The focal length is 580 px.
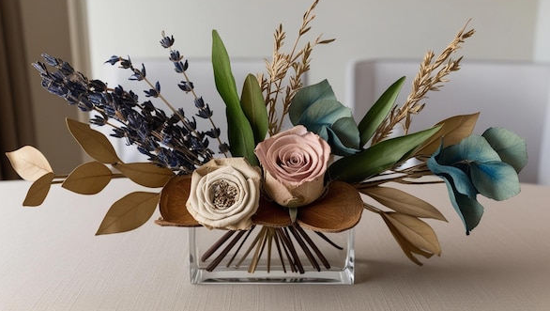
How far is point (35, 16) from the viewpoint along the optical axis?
81.0 inches

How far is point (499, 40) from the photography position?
2351mm

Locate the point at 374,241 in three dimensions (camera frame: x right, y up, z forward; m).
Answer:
(0.14, -0.12, 0.79)

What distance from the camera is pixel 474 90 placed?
1.43 metres

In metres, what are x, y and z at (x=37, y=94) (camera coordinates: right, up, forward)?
(-0.87, 0.22, 2.10)

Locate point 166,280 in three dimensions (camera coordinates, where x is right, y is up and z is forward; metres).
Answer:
(-0.13, -0.15, 0.67)

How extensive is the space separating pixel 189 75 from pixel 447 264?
90 centimetres

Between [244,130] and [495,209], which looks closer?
[244,130]

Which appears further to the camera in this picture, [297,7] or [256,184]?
[297,7]

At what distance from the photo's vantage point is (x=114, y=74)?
4.65ft

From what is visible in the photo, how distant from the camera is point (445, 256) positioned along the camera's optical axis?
74 cm

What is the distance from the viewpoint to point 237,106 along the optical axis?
24.9 inches

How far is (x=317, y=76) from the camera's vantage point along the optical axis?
2388 millimetres

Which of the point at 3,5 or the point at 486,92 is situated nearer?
the point at 486,92

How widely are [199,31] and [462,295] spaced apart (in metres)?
1.86

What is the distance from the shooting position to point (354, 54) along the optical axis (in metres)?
2.36

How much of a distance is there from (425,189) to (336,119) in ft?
1.57

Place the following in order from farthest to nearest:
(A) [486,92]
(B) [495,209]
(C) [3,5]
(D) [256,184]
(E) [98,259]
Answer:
1. (C) [3,5]
2. (A) [486,92]
3. (B) [495,209]
4. (E) [98,259]
5. (D) [256,184]

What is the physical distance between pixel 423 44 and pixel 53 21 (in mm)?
1449

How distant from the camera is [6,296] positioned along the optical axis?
64 cm

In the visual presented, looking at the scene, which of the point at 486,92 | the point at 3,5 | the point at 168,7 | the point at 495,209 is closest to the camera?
the point at 495,209

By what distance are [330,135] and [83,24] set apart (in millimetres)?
1997

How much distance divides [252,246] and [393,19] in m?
1.82
